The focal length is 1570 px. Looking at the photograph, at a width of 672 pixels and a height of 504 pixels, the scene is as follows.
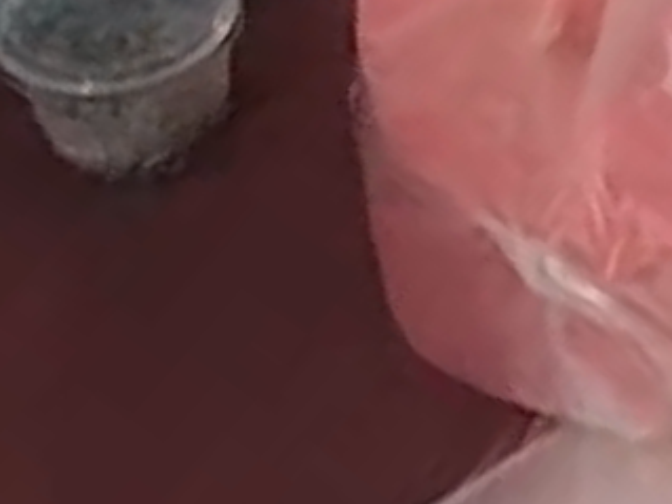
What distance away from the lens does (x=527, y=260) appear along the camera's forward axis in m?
0.536

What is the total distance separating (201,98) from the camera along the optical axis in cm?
72.9

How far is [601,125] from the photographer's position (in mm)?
533

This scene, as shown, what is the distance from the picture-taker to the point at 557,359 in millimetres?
601

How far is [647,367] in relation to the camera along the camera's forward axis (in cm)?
59.0

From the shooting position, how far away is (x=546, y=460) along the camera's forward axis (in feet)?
2.028
